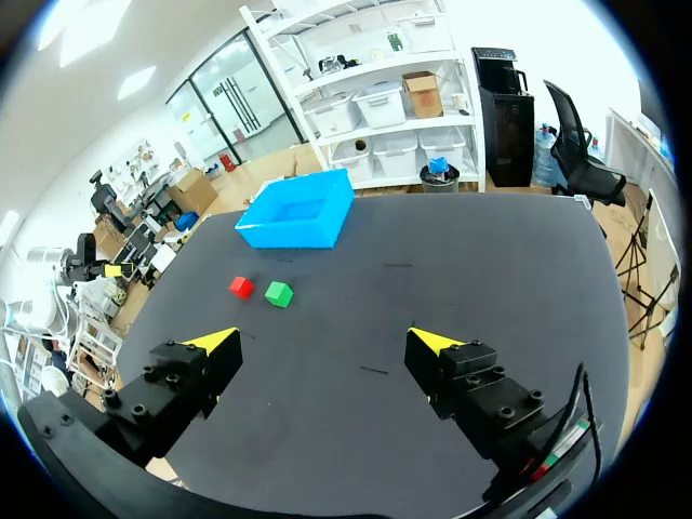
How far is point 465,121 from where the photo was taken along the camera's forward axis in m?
0.987

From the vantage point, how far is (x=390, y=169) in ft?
4.824

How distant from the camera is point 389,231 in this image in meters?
0.393

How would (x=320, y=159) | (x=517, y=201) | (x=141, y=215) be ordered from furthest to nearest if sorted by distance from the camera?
(x=141, y=215) > (x=320, y=159) > (x=517, y=201)

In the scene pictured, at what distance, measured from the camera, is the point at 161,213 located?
3.333 m

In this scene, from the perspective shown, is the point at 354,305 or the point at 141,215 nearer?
the point at 354,305

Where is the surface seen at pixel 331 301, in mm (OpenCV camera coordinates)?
(-3, 73, 342)

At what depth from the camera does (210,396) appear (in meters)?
0.067

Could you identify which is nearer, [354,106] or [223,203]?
[354,106]

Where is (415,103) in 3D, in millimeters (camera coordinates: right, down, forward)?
(470, -856, 1043)

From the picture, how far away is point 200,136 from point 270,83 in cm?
214.3

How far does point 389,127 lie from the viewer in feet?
3.883

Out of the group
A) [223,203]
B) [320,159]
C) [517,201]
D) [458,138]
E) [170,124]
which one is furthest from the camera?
[170,124]

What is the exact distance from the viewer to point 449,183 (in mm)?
1154

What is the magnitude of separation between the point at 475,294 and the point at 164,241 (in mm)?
3677

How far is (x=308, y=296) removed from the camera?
364 mm

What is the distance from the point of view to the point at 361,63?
3.788 feet

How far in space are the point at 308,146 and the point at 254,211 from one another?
116.34 inches

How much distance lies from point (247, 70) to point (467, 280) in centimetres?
402.8

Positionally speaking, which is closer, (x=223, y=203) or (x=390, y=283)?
(x=390, y=283)

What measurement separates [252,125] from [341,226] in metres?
3.889

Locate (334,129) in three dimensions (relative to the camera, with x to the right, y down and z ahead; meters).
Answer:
(0.007, -0.804, 1.337)

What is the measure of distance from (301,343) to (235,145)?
4.472 metres
